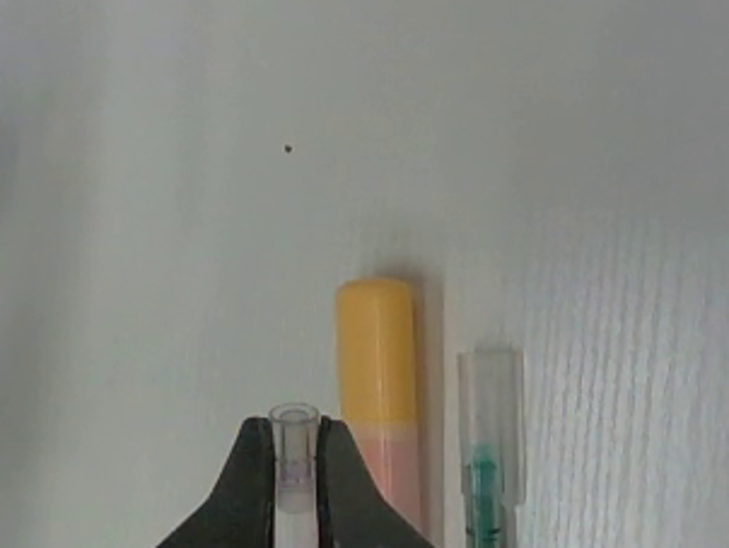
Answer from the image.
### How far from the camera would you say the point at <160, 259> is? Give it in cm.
34.1 cm.

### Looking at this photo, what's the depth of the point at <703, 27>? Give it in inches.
9.3 in.

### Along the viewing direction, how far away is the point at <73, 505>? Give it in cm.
36.8 cm.

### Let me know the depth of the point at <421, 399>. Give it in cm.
27.9 cm.

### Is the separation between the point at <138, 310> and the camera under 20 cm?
No.

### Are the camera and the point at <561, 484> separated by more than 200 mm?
Yes.

